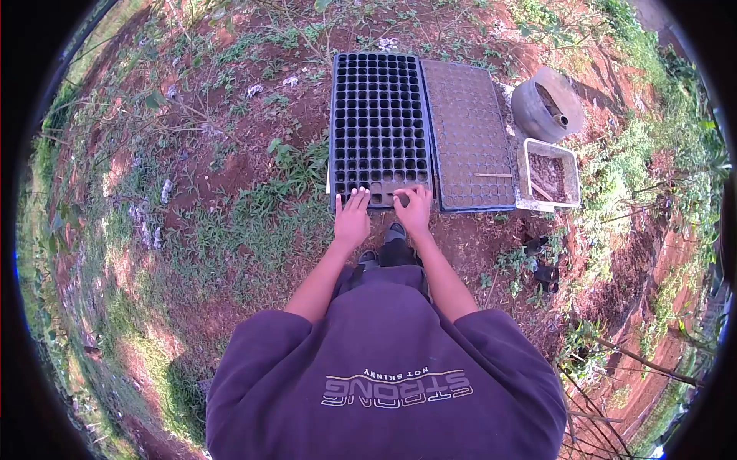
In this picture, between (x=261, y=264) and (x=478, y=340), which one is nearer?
(x=478, y=340)

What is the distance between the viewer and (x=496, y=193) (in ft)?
2.127

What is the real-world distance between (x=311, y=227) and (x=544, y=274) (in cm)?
154.7

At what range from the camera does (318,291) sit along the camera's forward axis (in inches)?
16.02

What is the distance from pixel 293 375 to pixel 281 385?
19 millimetres

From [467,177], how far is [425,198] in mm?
181

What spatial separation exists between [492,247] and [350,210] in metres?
1.179

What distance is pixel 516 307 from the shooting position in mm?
1392

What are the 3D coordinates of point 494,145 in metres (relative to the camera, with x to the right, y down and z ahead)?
(0.373, -0.277, 0.650)

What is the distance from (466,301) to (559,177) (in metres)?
0.720

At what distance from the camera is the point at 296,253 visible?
4.517 ft

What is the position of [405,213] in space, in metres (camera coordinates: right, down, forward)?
(0.065, -0.043, 0.546)

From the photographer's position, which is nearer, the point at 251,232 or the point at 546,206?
the point at 546,206

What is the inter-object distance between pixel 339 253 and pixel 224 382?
0.345 metres

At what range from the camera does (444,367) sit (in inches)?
8.81

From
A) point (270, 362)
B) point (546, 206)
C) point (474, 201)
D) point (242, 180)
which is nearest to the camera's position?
point (270, 362)

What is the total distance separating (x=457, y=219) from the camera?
144.4 cm

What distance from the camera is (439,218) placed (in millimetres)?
1429

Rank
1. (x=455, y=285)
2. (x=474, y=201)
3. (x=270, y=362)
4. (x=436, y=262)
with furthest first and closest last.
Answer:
(x=474, y=201) > (x=436, y=262) > (x=455, y=285) > (x=270, y=362)

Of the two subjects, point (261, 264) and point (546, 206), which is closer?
point (546, 206)

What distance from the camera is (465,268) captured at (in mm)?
1403

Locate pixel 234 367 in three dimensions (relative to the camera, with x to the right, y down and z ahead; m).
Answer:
(-0.164, 0.156, 0.198)

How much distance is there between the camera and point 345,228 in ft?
1.734
